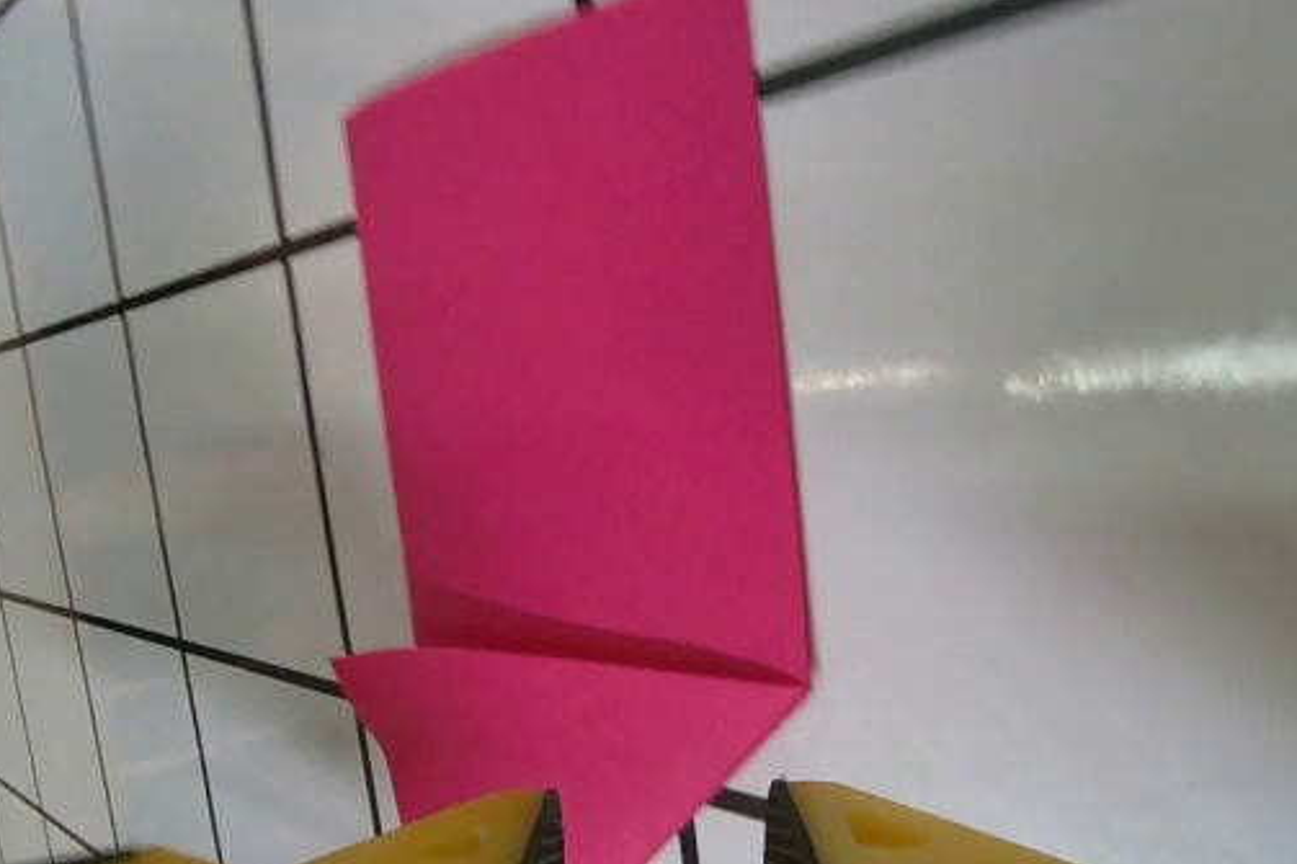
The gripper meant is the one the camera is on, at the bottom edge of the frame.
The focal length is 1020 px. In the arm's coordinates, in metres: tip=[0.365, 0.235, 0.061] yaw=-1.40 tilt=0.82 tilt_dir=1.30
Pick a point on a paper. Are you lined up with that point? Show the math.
Paper: at (560, 186)
Spot straight below the gripper: (933, 692)
Offset right in the image ~ -0.063 m
Offset up in the image ~ 0.067 m
Image right, in the arm's axes = (cos(yaw), sin(yaw)) = (cos(-1.40), sin(-1.40)) = (0.170, -0.985)
Image up, in the arm's axes = (-sin(yaw), cos(yaw)) = (0.985, 0.170)
Move = offset right * image right + offset up * image up = -0.063 * (0.170, -0.985) + 0.067 * (0.985, 0.170) = (0.055, 0.073) m
Goal = tip + move = (0.365, 0.235) + (0.055, 0.073) = (0.420, 0.308) m
Distance to move = sqrt(0.055**2 + 0.073**2) = 0.091 m
Lined up (within 0.02 m)? 0.091 >= 0.02, so no
